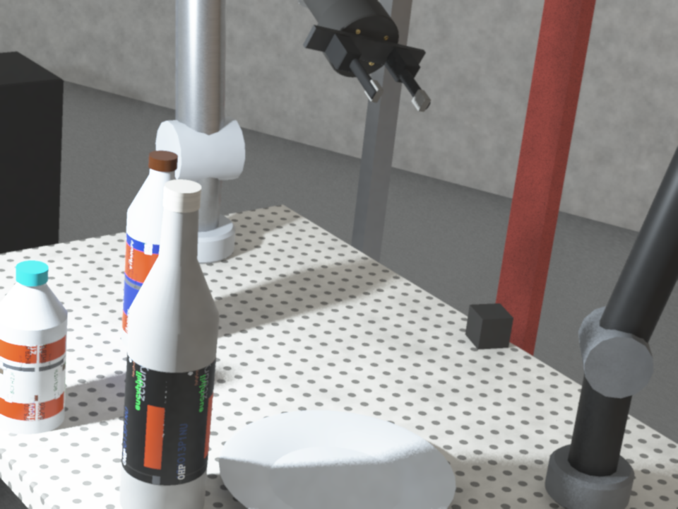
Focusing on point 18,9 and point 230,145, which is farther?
point 18,9

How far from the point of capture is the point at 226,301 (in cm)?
169.3

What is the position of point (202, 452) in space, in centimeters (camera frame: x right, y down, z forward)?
(-11.8, 17.1, 126.1)

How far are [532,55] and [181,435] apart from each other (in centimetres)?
353.3

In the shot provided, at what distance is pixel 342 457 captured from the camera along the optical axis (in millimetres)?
1395

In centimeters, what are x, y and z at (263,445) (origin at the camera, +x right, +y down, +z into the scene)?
(-7.2, 18.2, 138.6)

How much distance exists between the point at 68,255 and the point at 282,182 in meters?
2.95

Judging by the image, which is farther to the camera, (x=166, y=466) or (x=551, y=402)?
(x=551, y=402)

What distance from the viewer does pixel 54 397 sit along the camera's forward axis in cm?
138.0

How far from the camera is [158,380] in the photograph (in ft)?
3.98

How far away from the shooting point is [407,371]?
1580 millimetres

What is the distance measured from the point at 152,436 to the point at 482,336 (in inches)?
20.53

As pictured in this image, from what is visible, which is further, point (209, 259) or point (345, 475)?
point (209, 259)

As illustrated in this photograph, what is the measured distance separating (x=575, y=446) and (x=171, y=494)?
1.239ft

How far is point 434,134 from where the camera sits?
15.871 ft

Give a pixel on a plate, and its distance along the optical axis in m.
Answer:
(334, 464), 1.380 m

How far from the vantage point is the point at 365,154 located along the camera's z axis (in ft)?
9.69

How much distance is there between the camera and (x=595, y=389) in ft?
4.28
